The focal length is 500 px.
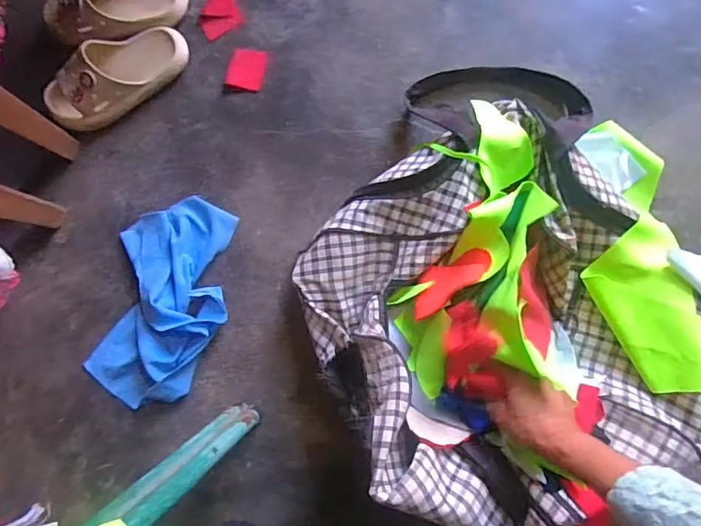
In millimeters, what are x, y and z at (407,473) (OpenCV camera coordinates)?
(55, 205, 485)

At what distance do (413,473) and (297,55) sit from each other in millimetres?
585

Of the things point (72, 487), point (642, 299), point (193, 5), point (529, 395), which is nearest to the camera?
point (529, 395)

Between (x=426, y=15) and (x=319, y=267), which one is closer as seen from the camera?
(x=319, y=267)

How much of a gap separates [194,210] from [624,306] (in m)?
0.573

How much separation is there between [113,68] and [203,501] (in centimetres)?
61.1

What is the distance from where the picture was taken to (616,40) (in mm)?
680

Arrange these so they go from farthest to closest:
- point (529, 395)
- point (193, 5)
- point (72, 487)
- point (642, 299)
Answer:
1. point (193, 5)
2. point (72, 487)
3. point (642, 299)
4. point (529, 395)

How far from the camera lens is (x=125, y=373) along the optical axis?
0.685m

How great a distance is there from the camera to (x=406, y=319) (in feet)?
2.092

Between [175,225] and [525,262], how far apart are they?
1.543 feet

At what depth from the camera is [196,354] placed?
666 mm

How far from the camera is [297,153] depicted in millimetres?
714

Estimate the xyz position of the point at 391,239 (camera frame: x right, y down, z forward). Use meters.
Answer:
(0.052, -0.030, 0.643)

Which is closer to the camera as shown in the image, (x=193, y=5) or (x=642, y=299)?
(x=642, y=299)

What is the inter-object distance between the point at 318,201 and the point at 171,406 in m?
0.344

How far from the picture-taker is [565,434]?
458mm

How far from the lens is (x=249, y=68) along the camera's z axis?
2.403ft

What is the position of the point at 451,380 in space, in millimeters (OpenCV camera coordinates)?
(115, 134, 571)

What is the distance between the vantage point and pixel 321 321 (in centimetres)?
60.0

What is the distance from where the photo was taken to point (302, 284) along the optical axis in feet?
2.041

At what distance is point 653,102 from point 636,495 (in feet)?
1.677
